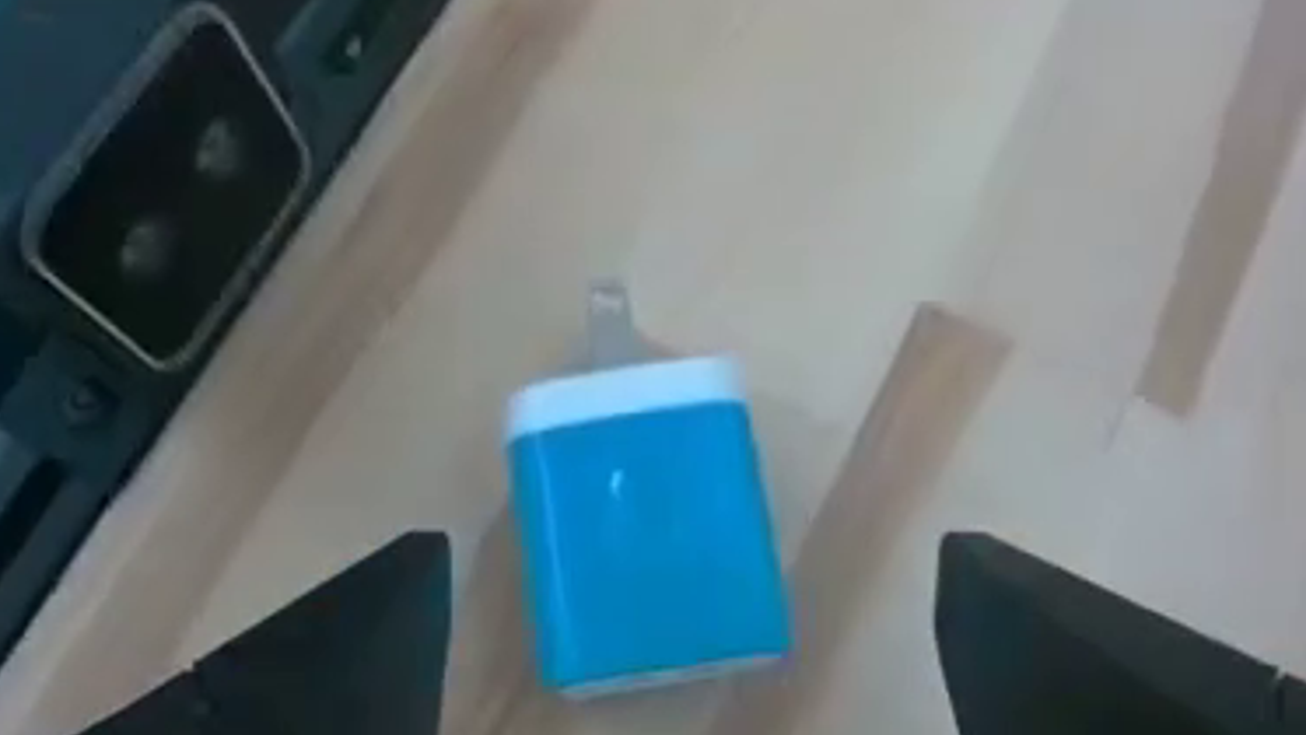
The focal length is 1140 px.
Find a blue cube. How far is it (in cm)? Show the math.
Pixel: (642, 509)
Edges: (619, 370), (671, 681)
Apparent size = sqrt((671 - 619)**2 + (681 - 370)**2) = 315 px
Actual size ~ 4.0 cm
Distance from the camera = focal length * actual size / apparent size = 1140 * 4.0 / 315 = 14.5 cm
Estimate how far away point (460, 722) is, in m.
0.168
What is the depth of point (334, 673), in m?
0.074
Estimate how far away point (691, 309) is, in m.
0.188
